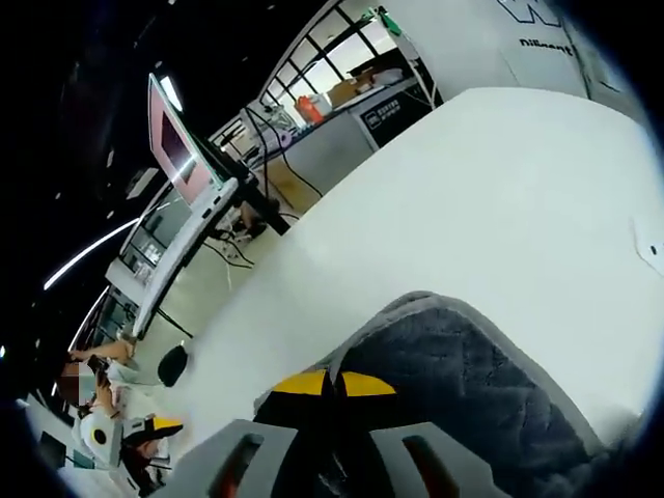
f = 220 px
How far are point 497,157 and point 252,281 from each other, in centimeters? 58.5 cm.
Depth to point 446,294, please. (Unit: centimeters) 20.9 cm.
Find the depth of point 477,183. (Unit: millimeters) 273 mm.
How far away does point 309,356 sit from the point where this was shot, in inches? 10.3 in.
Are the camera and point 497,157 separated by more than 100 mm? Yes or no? Yes.
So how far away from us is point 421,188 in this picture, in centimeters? 34.8 cm.
